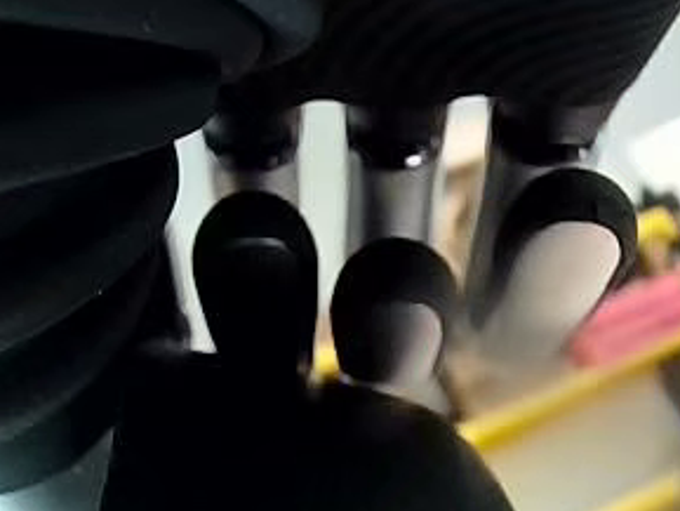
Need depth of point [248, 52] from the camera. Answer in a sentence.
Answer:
From the lens, point [248, 52] is about 86 millimetres away.
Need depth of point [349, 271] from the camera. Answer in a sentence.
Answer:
From the lens, point [349, 271] is about 118 millimetres away.
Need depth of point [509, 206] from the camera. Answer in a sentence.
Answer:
From the lens, point [509, 206] is about 116 millimetres away.
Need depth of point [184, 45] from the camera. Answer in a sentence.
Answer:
From the lens, point [184, 45] is about 78 millimetres away.
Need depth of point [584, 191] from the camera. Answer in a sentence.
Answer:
From the lens, point [584, 191] is about 108 millimetres away.
